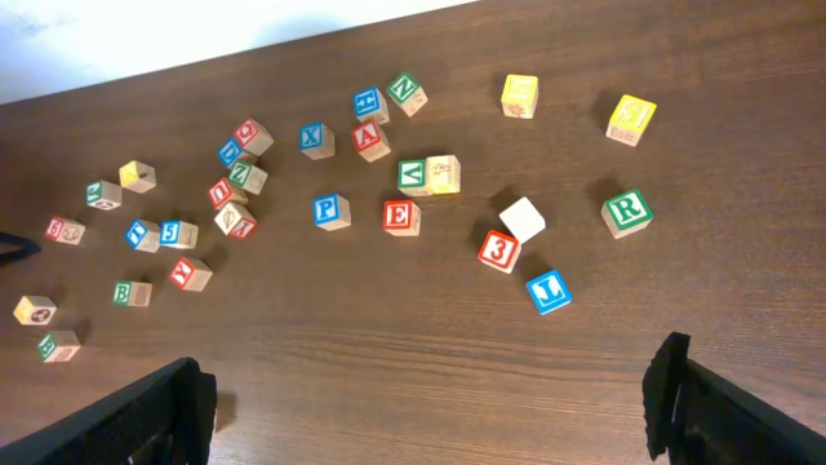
Input: If the yellow-topped cube located at 520,94 is pushed straight away from the green-faced block located at 47,346, which way does the yellow-topped cube located at 520,94 slide in the image, right or left?
Output: Right
Input: If a spotlight sweeping sideways lit the yellow-topped cube located at 520,94 first and then the green-faced block located at 47,346, which way was it moving, left or right?
Output: Left
